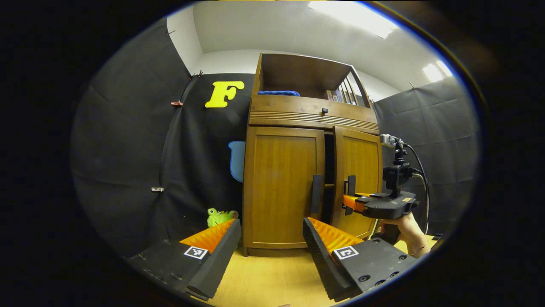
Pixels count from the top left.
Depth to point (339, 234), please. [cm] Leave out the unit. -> 9.5
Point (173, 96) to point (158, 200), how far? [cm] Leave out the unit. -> 90.3
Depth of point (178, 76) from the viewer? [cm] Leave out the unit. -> 77.6
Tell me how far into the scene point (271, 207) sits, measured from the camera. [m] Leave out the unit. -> 0.445
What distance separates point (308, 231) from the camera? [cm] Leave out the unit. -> 12.1
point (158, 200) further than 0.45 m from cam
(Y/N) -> Y
